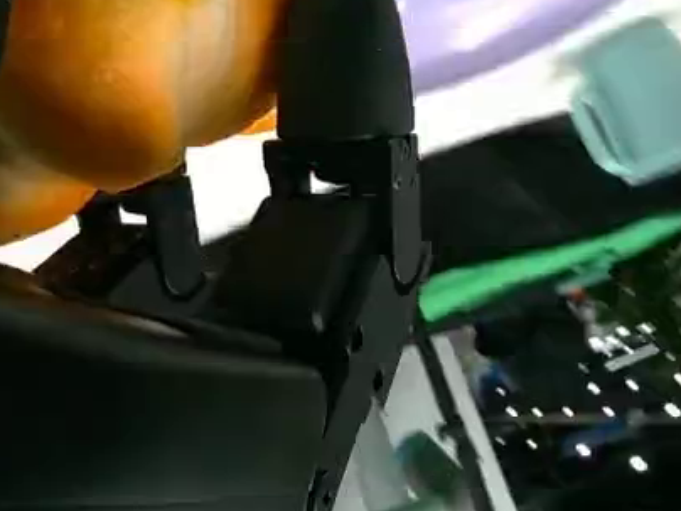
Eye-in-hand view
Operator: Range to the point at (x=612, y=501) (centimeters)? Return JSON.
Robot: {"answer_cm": 420.9}
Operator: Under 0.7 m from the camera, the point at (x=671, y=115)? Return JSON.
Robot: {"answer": true}
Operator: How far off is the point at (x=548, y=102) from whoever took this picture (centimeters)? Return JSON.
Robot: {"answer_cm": 54.0}
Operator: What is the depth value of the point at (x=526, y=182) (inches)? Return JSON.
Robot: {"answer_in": 36.9}
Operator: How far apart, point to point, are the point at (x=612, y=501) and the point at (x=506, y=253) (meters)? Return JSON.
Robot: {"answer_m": 3.895}
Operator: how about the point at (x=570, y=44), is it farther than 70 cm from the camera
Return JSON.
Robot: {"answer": false}
